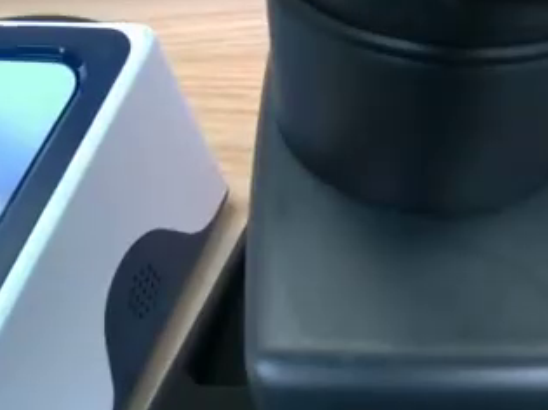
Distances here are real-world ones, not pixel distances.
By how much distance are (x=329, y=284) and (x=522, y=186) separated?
2.4 centimetres

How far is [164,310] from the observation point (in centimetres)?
16.3

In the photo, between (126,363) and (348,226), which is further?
(126,363)

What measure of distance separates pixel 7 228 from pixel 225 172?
0.102 meters

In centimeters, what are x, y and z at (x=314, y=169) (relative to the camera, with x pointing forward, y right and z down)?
(6.8, 0.5, -0.4)

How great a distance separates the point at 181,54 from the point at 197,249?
13.8 cm

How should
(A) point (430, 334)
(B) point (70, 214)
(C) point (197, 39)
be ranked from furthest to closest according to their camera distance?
1. (C) point (197, 39)
2. (B) point (70, 214)
3. (A) point (430, 334)

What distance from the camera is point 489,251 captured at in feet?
0.198

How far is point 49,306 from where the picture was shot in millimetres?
124

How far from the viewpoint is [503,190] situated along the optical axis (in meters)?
0.060

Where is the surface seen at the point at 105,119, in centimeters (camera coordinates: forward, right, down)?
(14.0, -3.9, -2.0)

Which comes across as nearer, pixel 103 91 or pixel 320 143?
pixel 320 143

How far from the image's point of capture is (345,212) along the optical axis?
65 millimetres

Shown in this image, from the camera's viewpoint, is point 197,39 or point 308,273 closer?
point 308,273

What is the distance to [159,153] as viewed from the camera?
15.8 cm

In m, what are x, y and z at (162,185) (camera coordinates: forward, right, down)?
(0.160, -0.030, -0.005)

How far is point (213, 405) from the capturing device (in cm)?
7.7

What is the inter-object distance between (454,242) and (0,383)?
0.095m

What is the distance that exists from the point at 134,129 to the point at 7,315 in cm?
5.5

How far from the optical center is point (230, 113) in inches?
9.70

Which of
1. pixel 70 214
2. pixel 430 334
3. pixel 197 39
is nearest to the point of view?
pixel 430 334

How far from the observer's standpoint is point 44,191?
13.0cm
